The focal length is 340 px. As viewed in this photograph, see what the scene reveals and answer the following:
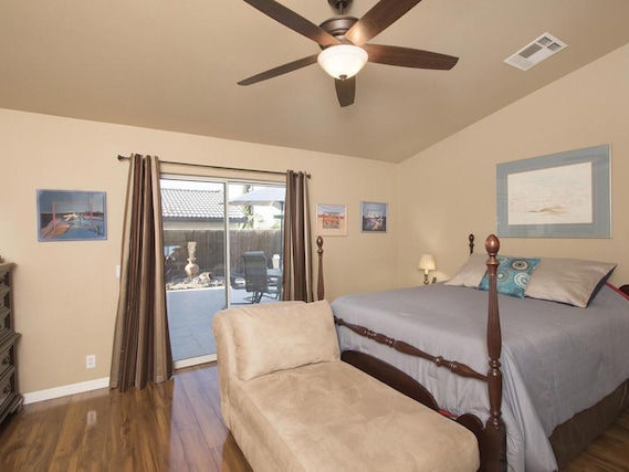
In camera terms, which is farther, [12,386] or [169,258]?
[169,258]

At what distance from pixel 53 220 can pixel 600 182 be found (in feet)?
15.2

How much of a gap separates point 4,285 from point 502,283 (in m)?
3.94

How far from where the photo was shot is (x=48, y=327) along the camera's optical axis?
112 inches

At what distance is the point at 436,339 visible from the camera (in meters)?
1.81

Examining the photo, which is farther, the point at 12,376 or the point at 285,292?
the point at 285,292

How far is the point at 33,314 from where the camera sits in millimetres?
2805

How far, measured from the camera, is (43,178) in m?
2.82

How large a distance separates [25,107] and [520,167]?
4.44 m

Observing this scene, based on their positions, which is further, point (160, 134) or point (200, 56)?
point (160, 134)

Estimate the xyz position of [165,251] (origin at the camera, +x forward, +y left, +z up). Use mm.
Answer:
(3409, 1493, -154)

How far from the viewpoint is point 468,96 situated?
3204mm

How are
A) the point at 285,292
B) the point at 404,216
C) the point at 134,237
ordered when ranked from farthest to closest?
the point at 404,216
the point at 285,292
the point at 134,237

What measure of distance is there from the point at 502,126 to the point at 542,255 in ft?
4.60

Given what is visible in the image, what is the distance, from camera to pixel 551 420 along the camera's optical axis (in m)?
1.61

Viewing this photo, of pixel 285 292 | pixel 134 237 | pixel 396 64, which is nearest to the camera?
pixel 396 64

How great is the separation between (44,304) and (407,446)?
9.92 feet

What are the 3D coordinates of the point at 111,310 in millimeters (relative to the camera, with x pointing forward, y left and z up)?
(3080, 1833, -668)

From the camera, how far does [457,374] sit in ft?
5.43

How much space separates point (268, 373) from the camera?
2020 millimetres

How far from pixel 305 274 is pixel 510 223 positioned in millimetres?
2273

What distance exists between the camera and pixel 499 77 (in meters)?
2.95

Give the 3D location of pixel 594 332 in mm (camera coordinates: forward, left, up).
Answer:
(1971, -1681, -577)
